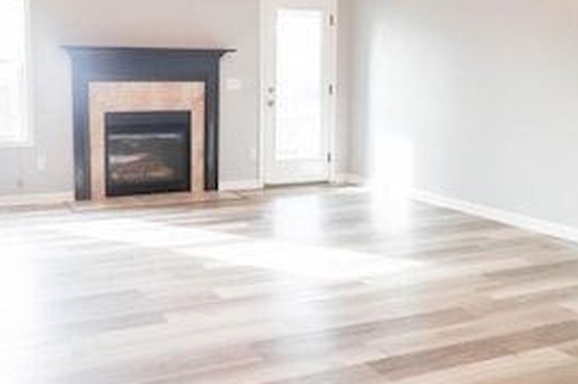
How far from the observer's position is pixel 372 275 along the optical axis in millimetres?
3956

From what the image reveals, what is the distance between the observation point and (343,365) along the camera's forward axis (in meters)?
2.69

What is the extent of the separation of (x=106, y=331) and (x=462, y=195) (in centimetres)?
398

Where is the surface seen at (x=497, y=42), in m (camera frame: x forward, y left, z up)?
(5.46, -1.76, 1.30)

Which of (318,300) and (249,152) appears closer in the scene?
(318,300)

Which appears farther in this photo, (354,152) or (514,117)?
(354,152)

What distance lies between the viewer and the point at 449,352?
288 cm

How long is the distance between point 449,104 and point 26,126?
408 centimetres

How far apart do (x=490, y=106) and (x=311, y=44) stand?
241 centimetres

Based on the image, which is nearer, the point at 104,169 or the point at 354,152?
the point at 104,169

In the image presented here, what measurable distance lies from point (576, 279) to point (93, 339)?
9.57 ft

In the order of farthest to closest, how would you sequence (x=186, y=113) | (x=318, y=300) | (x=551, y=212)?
(x=186, y=113) > (x=551, y=212) > (x=318, y=300)

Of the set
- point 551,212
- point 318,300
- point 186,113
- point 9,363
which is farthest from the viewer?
point 186,113

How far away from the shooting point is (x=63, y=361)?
8.49 ft

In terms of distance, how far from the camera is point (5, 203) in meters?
5.67

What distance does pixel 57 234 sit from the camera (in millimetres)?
4678

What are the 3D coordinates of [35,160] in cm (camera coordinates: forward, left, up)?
(578, 250, 31)

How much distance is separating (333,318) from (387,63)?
419cm

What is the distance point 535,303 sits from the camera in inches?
140

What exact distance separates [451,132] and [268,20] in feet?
7.78

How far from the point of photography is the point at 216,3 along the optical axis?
21.3ft

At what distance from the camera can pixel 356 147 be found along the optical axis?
7.40 m

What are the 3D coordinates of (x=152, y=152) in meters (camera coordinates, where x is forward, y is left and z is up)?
(6.31, 1.45, 0.43)
